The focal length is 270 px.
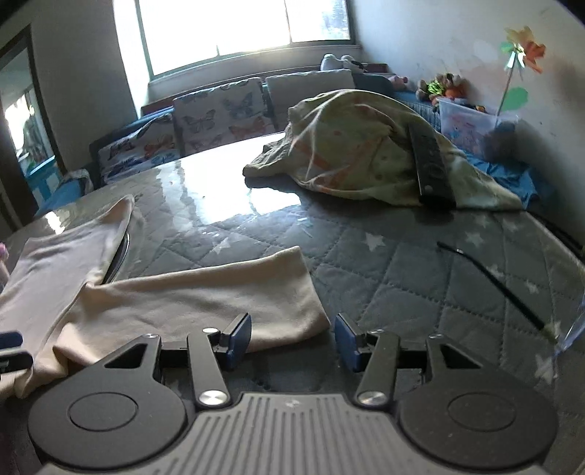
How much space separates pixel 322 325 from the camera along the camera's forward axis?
170 millimetres

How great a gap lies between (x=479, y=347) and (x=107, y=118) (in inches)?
90.67

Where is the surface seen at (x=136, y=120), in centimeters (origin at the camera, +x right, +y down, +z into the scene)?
(-116.8, -99.7, 161.1)

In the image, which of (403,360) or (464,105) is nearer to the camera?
(403,360)

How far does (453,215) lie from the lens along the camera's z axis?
0.831 feet

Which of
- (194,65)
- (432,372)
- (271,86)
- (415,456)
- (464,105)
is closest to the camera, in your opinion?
(415,456)

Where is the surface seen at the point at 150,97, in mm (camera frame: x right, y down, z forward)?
(-1304, -1428, 1934)

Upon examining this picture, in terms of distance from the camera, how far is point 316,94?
159.4 cm

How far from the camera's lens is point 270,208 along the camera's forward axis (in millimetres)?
309

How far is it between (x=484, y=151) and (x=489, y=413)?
1.400m

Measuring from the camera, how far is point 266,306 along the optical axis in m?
0.191

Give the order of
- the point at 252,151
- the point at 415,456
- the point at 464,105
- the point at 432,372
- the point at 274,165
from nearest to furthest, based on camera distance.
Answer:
the point at 415,456 < the point at 432,372 < the point at 274,165 < the point at 252,151 < the point at 464,105

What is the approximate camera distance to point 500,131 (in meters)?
0.904

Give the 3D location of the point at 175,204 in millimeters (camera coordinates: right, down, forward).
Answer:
(-169, -70, 362)

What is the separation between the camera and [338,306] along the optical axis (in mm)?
189

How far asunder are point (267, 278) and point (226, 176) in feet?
0.849

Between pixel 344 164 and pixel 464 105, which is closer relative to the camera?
pixel 344 164

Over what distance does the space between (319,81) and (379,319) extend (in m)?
1.846

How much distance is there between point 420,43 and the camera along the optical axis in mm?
1366

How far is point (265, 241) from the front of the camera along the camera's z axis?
0.260 metres

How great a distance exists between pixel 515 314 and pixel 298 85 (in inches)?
72.07

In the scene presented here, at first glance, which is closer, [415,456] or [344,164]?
[415,456]

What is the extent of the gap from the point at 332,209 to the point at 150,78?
107.02 inches
